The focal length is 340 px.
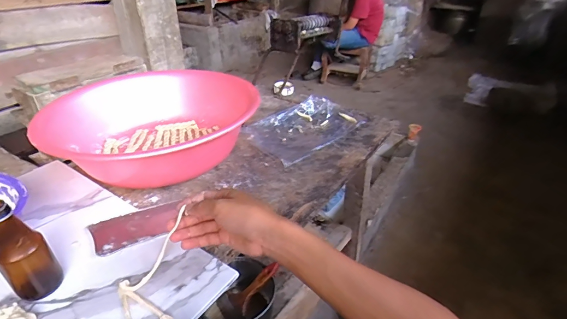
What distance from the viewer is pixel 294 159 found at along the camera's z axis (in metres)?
0.711

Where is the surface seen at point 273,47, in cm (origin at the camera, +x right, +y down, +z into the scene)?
(-2.0, -23.7, 71.8)

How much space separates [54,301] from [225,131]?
364mm

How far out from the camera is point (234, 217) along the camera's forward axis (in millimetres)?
378

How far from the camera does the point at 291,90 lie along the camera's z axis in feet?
3.358

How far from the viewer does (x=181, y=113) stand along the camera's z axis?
0.858m

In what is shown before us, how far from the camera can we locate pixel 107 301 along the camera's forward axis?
16.39 inches

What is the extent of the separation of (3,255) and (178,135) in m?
0.447

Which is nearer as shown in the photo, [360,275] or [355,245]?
[360,275]

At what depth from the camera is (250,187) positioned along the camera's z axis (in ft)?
2.082

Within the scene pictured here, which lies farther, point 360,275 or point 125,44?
point 125,44

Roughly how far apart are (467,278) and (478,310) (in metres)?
0.132

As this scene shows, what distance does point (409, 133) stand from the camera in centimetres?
207.7

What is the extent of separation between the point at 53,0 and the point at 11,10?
7.44 inches

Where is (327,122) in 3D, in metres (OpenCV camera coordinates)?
(0.113, -0.095, 0.868)

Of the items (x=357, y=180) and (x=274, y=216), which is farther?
(x=357, y=180)

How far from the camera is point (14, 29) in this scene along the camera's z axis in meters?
1.490

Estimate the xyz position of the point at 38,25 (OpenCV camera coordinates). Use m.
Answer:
(-1.134, -0.621, 1.567)

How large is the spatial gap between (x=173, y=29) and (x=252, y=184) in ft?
5.280

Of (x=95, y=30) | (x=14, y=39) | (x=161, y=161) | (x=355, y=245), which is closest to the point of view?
(x=161, y=161)

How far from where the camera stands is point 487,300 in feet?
4.680

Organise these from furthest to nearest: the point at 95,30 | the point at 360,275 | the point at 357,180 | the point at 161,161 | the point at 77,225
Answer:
1. the point at 95,30
2. the point at 357,180
3. the point at 161,161
4. the point at 77,225
5. the point at 360,275

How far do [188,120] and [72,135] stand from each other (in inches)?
10.27
